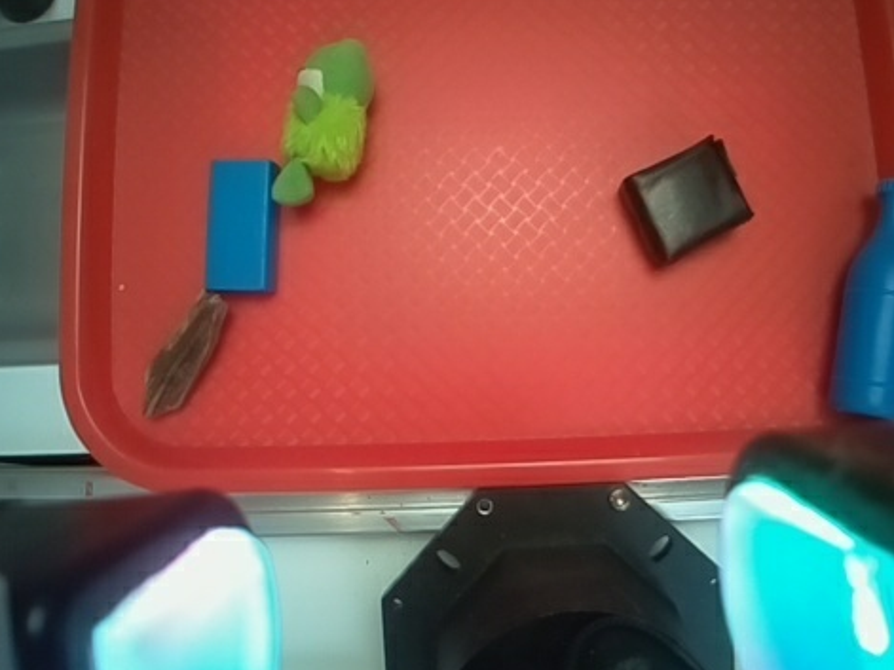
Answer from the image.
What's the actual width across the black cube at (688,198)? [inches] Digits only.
2.0
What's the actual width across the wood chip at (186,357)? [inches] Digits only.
0.9
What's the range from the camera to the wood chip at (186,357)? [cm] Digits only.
28.3
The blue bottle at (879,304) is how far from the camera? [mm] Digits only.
279
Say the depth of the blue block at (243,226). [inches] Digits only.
11.2
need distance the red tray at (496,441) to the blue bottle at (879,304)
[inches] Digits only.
7.4
